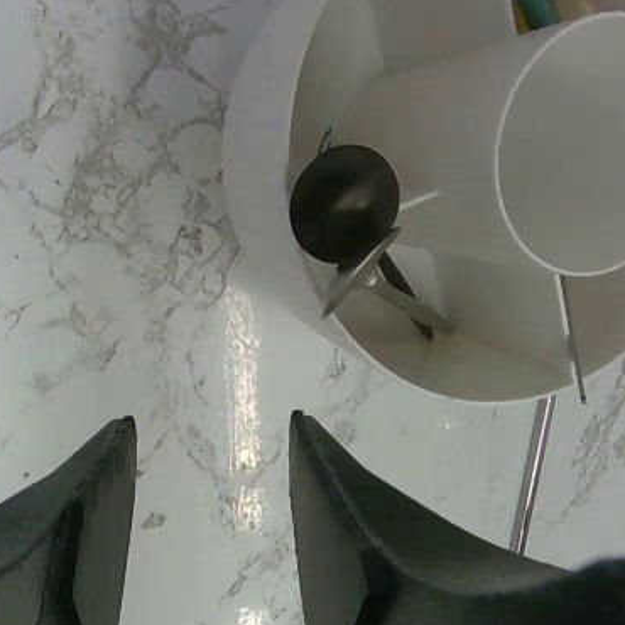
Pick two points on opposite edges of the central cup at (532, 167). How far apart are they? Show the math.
Actual size ~ 6.1 cm
Endpoints: (497, 43), (563, 274)
Apparent size = sqrt((563 - 497)**2 + (274 - 43)**2) = 240 px
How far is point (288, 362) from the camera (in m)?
0.286
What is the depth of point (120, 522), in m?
0.124
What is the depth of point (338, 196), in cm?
16.2
